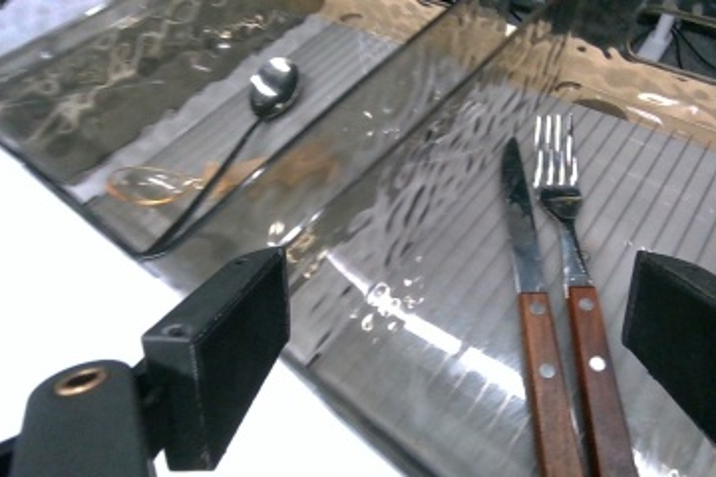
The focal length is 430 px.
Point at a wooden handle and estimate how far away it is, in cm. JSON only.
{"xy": [611, 454], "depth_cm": 15.9}
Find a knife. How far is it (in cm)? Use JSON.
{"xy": [557, 456], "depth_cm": 15.8}
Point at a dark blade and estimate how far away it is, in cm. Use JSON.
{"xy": [514, 185], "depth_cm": 24.1}
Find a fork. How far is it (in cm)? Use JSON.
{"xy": [557, 193], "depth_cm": 23.6}
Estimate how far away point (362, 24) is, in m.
0.355
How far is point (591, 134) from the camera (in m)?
0.265
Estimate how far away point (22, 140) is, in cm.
24.3
